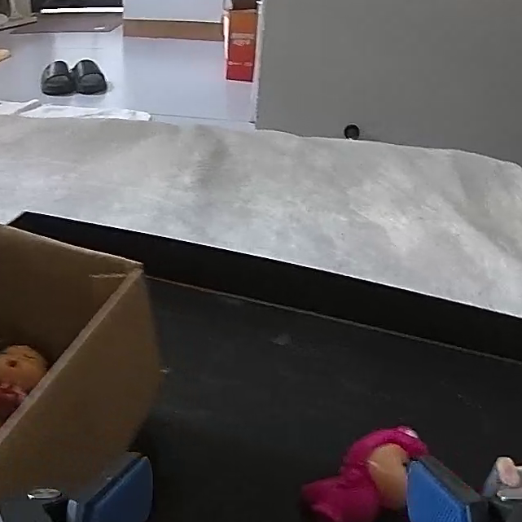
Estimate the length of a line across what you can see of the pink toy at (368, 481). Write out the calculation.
Physical span ≈ 3.4 cm
Opposite edges: (345, 454), (392, 509)
Span in the image = sqrt((392 - 345)^2 + (509 - 454)^2) = 72 px
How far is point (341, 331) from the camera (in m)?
0.379
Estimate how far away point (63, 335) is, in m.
0.293
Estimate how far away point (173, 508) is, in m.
0.272
